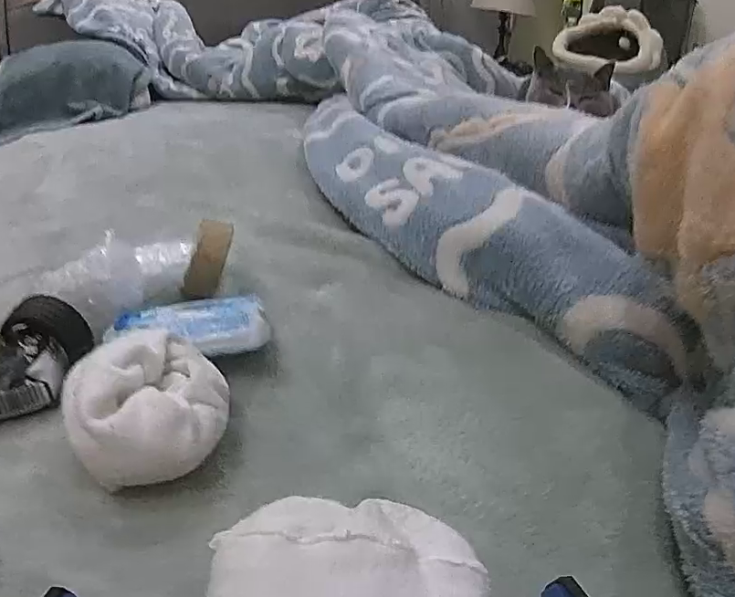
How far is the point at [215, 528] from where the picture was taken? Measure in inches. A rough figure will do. 7 inches
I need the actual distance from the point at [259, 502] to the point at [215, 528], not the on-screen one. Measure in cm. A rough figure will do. 2 centimetres
